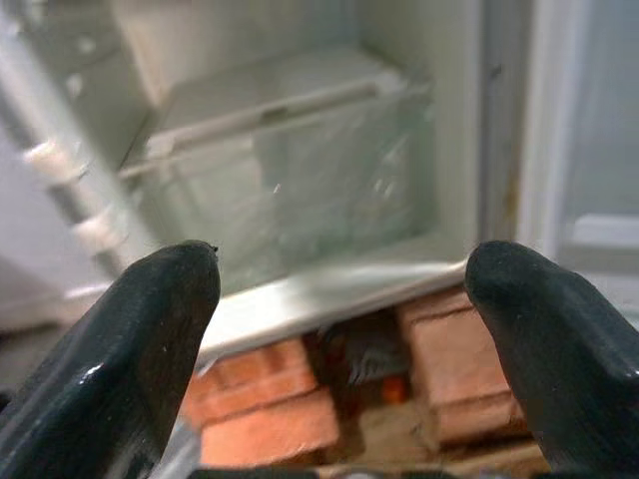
[request] When you look at this photo, can you tell me which of the two, the spot at 425,159 or the spot at 535,52, is positioned farther away from the camera that took it?
(A) the spot at 535,52
(B) the spot at 425,159
[reply] (B)
[request] When you look at this photo, can you tell me which of the two, the crisper drawer at 291,170 or the spot at 559,115, is positioned farther away from the camera that took it?
(A) the crisper drawer at 291,170
(B) the spot at 559,115
[reply] (A)
[request] When you look at this photo, can you tell me which of the two, the spot at 473,175 or the spot at 283,386, is positioned farther away from the camera that took it?
(A) the spot at 473,175
(B) the spot at 283,386
[reply] (B)
[request] When you look at this photo, can you tell me which of the two, the spot at 72,222 or the spot at 330,407, is positioned farther away from the camera that took it?
(A) the spot at 72,222
(B) the spot at 330,407
[reply] (B)
